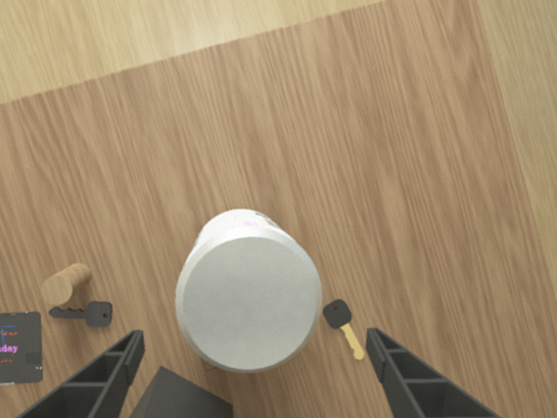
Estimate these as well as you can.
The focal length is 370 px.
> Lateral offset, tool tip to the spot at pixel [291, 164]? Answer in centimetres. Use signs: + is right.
+3.0
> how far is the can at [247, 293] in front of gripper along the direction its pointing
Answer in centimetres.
1.6
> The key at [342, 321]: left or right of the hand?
right
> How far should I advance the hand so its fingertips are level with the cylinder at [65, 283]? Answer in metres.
0.075
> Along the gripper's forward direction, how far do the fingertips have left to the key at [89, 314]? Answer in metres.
0.097
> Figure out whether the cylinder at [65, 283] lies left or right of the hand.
left
